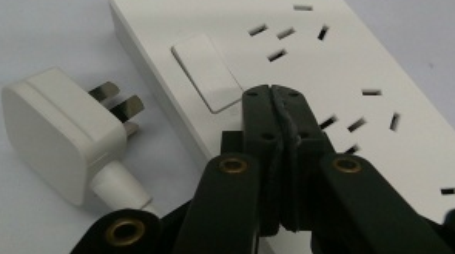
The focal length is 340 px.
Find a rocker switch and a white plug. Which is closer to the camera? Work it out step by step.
Rocker switch: pixel (205, 71), depth ≈ 11.7 cm
White plug: pixel (65, 131), depth ≈ 9.1 cm
Comparison: 9.1 < 11.7
Answer: white plug
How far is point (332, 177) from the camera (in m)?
0.070
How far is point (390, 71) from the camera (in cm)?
13.2
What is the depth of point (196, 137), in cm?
11.0
